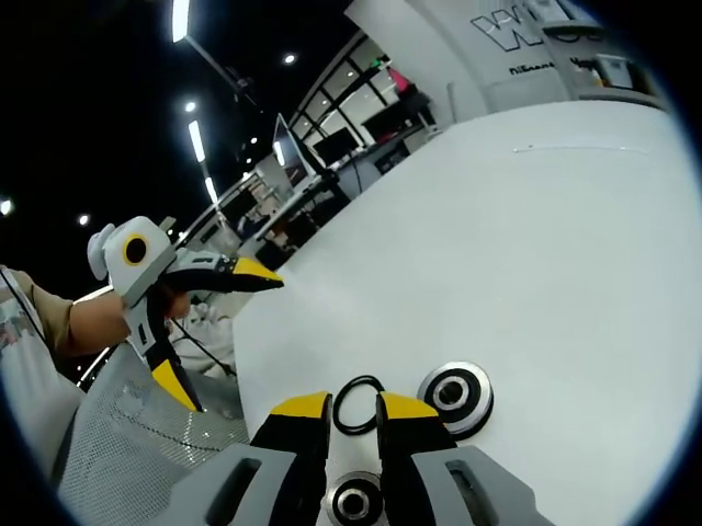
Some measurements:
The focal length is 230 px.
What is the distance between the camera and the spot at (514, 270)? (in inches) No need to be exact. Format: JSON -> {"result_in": 6}
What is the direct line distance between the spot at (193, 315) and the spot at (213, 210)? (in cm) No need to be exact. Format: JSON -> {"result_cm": 365}
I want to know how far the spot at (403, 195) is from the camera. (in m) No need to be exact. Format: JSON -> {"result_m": 0.44}
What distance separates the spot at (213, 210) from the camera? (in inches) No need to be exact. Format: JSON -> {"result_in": 142}
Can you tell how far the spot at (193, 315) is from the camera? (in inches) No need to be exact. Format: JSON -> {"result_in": 33}
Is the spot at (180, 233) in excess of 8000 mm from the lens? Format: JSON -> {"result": false}
